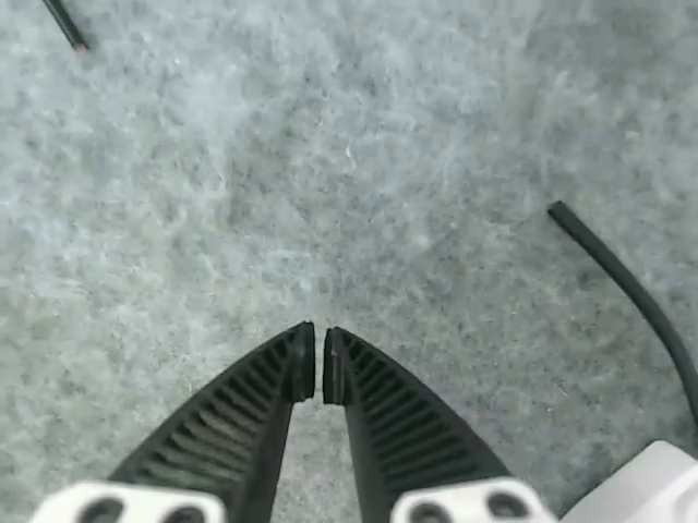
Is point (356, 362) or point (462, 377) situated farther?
point (462, 377)

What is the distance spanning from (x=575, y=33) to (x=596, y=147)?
1.24 inches

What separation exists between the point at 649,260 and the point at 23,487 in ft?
0.635

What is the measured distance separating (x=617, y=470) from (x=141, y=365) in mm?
145

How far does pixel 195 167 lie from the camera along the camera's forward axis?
0.134 metres

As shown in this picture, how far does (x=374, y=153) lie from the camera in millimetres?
136

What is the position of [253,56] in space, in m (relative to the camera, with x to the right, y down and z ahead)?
(-0.028, -0.055, 0.132)

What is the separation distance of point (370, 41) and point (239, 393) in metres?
0.096

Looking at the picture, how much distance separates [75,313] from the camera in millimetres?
137

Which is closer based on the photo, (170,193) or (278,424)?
(278,424)

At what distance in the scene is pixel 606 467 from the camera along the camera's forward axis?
0.494 feet

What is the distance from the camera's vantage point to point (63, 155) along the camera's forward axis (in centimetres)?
13.2

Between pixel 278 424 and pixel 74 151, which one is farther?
pixel 74 151

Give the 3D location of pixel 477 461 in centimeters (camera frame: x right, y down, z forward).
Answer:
(2.0, 3.4, 8.4)

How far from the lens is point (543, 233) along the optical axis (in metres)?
0.141

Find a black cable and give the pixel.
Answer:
[627, 289]

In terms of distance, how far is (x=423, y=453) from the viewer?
8.7 centimetres

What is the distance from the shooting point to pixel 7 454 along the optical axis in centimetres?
14.1
